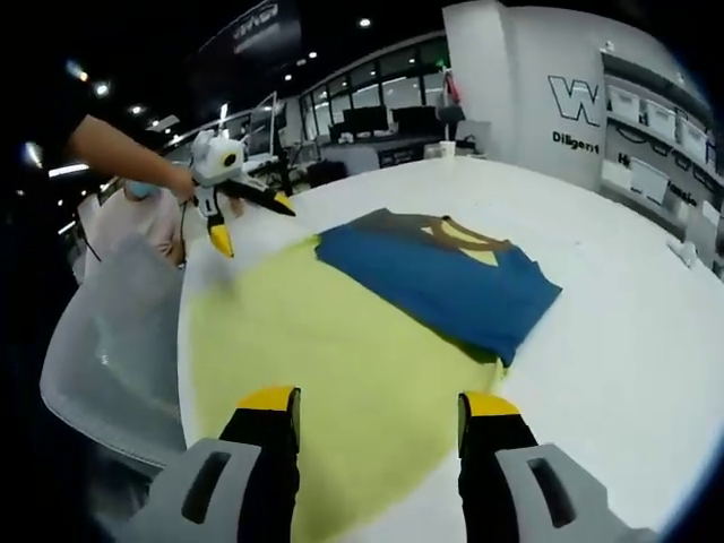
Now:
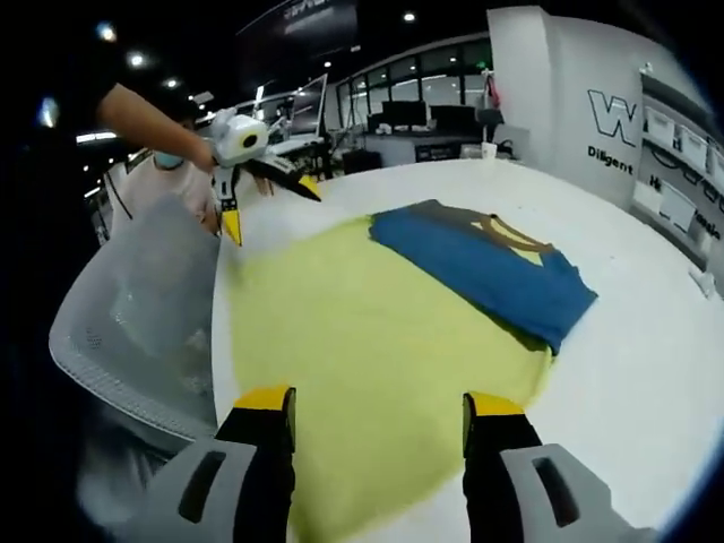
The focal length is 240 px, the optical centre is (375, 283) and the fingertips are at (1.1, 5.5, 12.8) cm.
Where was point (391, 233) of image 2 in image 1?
[336, 251]
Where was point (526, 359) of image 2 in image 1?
[475, 372]
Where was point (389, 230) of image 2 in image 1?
[334, 248]
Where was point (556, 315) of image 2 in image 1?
[511, 319]
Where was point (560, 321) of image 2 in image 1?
[515, 326]
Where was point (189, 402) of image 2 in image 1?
[161, 433]
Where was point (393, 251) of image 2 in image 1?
[337, 270]
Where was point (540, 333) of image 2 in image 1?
[489, 344]
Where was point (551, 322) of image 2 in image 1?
[504, 330]
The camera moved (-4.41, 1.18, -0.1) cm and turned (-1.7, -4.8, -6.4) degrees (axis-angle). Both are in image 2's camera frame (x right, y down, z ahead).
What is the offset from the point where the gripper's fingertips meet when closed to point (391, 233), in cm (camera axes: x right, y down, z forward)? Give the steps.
Match in image 1: (336, 251)
Lens distortion: small
Corrected for the turn = (336, 251) rotated by (1.7, 4.8, 6.4) degrees = (360, 241)
Parallax in x = 360 - 391 = -31 px
Pixels from centre = 360 - 375 = -15 px
Depth = (focal length * move right - pixels from centre * move ahead) / parallax = (240 * (-4.41) - (-15) * (-0.1)) / (-31) = (-1058.4 - 1.5) / (-31) = -1059.9 / (-31) = 34.2 cm
Right of the camera = (x - centre x) * depth / focal length = (391 - 375) * 34.2 / 240 = 2.3 cm
Down from the camera = (y - centre y) * depth / focal length = (233 - 283) * 34.2 / 240 = -7.1 cm
Offset = (right, down, depth) - fingertips = (2.3, -7.1, 34.2) - (1.1, 5.5, 12.8) = (1.2, -12.6, 21.4) cm
Would the fingertips close on that exact spot? no
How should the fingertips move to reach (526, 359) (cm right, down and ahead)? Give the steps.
Match in image 1: (475, 372)
Lens distortion: too large to triangulate
Depth ≈ 17.1 cm
Right of the camera ≈ 13.1 cm
Down from the camera ≈ 6.6 cm
Offset = (right, down, depth) - fingertips = (13.1, 6.6, 17.1) - (1.1, 5.5, 12.8) = (12.0, 1.1, 4.3) cm
Would the fingertips close on that exact spot? no
